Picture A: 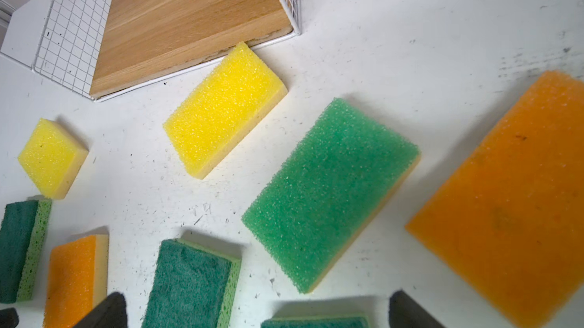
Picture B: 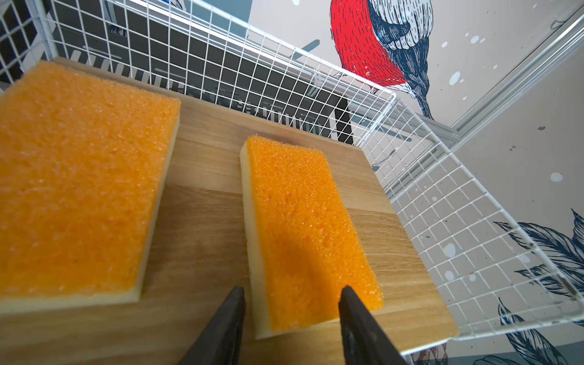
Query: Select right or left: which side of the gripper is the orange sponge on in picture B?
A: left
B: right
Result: A
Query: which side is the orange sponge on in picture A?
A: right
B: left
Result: A
